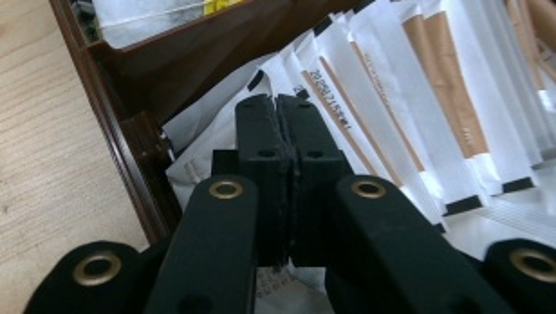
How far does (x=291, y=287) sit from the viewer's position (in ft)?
0.315

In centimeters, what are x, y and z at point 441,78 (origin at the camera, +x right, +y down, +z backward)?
(4.4, -2.2, -11.0)

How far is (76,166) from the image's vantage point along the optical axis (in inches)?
5.41

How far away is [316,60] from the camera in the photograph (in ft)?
0.380

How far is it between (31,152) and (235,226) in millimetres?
111

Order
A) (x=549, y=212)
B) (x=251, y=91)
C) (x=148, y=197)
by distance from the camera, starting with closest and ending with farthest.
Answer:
(x=148, y=197) < (x=549, y=212) < (x=251, y=91)

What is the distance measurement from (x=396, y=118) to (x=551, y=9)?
51mm

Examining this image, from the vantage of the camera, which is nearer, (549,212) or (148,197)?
(148,197)

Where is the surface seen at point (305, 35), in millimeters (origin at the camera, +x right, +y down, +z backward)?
(8, -38, -120)

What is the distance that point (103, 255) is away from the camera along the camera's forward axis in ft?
0.200

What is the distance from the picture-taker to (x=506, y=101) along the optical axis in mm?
105

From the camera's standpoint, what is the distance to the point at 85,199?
134mm

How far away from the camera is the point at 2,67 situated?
14.8 centimetres

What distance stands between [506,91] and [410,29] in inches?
1.19

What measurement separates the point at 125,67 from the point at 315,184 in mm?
58

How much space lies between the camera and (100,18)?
109mm

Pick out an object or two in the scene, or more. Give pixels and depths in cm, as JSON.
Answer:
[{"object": "sachet", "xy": [367, 92], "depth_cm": 11.3}]

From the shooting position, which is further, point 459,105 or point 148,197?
point 459,105
